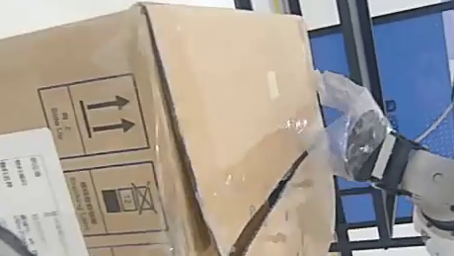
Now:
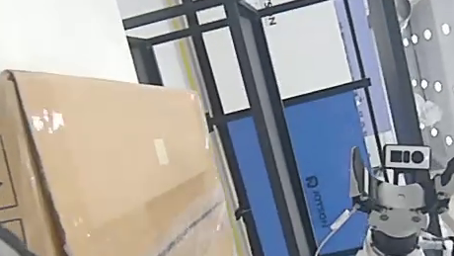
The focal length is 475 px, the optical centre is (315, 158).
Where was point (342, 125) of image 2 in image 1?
[428, 47]
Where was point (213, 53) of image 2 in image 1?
out of view
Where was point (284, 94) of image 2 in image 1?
[373, 12]
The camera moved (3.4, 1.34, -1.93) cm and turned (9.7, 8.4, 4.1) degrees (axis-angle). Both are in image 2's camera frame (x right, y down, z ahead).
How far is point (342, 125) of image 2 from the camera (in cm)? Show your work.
Match in image 1: (428, 47)
Lens distortion: small
Without the rotation = (428, 47) rotated by (-9.7, -8.4, -4.1) degrees = (349, 126)
Shift in x = 349 - 342 = 7 px, too small to triangulate
Depth by eye ≈ 322.4 cm
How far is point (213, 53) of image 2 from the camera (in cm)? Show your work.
Match in image 1: out of view, so can't triangulate
Depth by eye ≈ 321.8 cm
